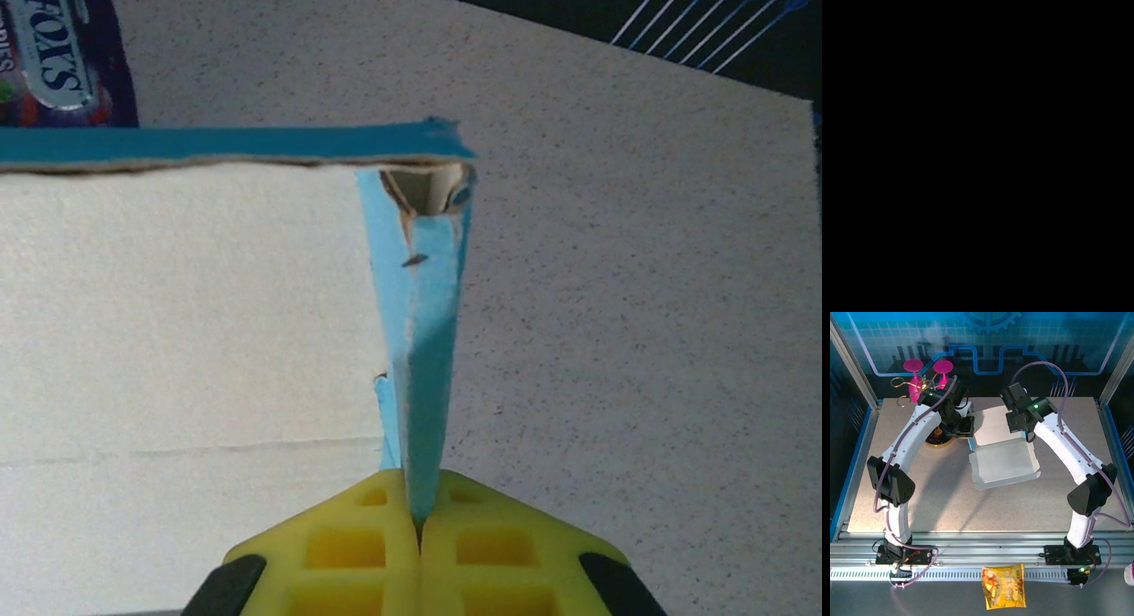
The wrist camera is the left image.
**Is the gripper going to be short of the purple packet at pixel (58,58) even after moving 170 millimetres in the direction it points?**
yep

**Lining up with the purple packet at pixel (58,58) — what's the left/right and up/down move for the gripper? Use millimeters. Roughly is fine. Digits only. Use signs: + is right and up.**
[-229, +78]

